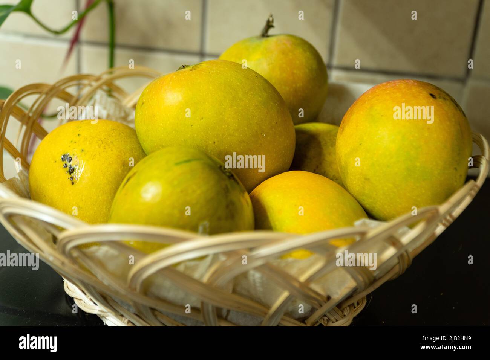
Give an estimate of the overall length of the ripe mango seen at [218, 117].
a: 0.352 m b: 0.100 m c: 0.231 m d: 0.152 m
b

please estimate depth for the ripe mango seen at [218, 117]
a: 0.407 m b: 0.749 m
a

